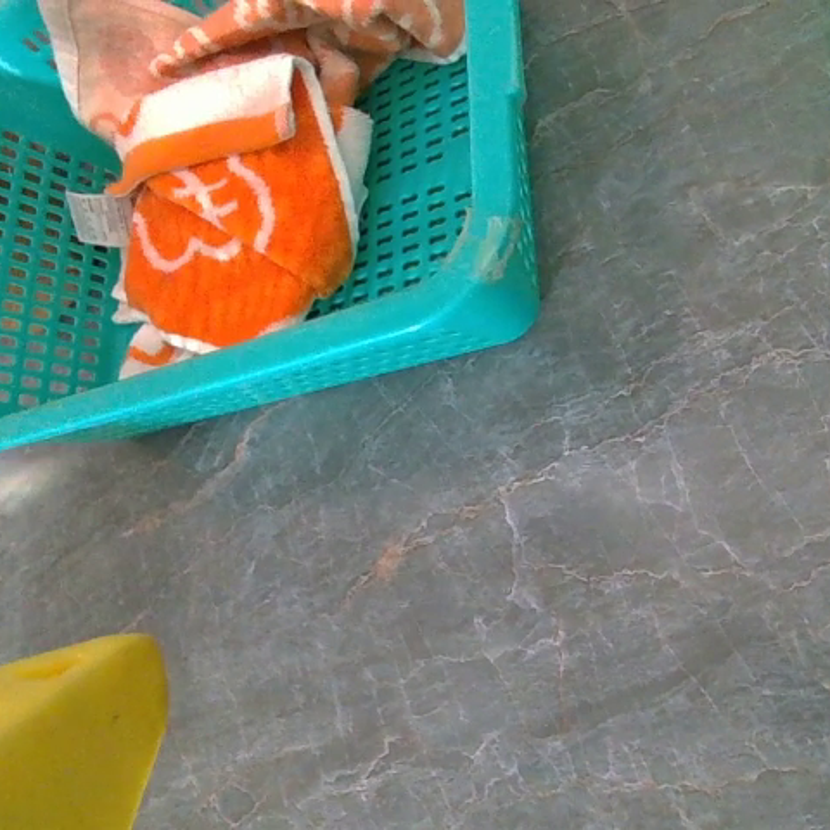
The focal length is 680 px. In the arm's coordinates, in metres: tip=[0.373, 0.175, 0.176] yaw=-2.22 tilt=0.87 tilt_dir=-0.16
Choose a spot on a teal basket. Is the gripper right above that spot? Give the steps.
Teal basket: pixel (287, 370)
Spot straight below the gripper: (727, 631)
Error right in the picture ≈ -0.102 m
Error up in the picture ≈ 0.077 m
Picture right, in the arm's axes = (cos(yaw), sin(yaw)) = (cos(-2.22), sin(-2.22)) = (-0.605, -0.797)
Picture up, in the arm's axes = (-sin(yaw), cos(yaw)) = (0.797, -0.605)
Move = error right · picture right + error up · picture up = -0.102 · (-0.605, -0.797) + 0.077 · (0.797, -0.605) = (0.123, 0.035) m
New position = tip + move = (0.373, 0.175) + (0.123, 0.035) = (0.496, 0.210) m
Length of the move = √(0.123² + 0.035²) = 0.128 m
Lined up (within 0.02 m)? 0.128 ≥ 0.02, so no
